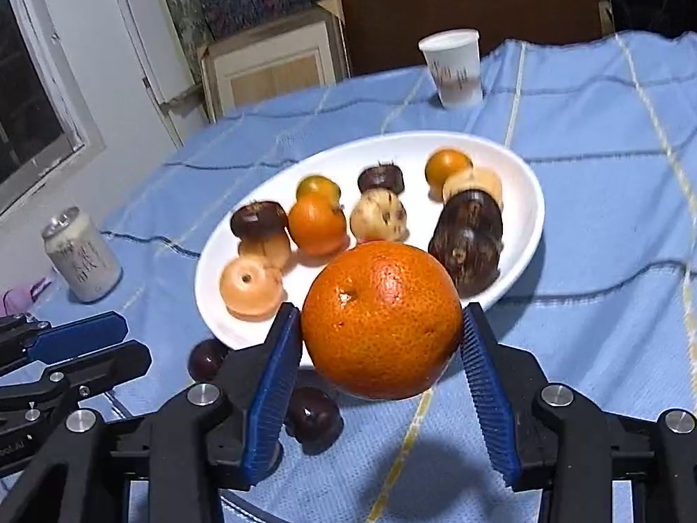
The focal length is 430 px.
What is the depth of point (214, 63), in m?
1.548
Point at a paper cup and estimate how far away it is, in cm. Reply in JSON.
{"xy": [451, 52], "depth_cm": 46.6}
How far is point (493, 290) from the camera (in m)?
0.212
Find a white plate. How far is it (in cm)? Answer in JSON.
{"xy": [524, 206], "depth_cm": 27.7}
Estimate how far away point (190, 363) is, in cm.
24.8
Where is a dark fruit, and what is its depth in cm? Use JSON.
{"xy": [316, 423], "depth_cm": 19.4}
